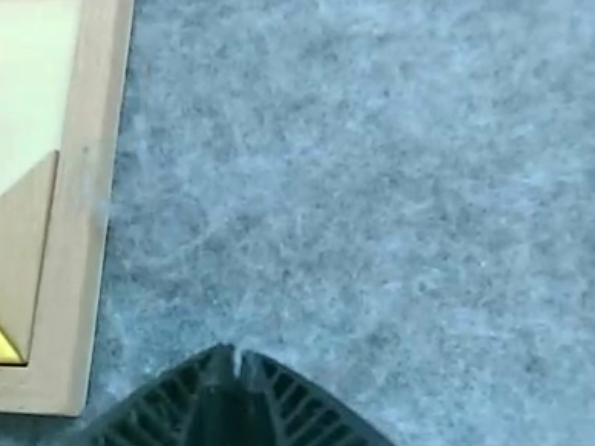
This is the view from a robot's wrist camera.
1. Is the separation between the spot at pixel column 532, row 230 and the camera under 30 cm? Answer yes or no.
Yes.
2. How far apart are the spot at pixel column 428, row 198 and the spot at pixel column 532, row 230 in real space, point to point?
2.2 cm.
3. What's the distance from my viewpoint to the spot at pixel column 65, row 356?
14.4 cm.
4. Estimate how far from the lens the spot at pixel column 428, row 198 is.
15.0 cm.
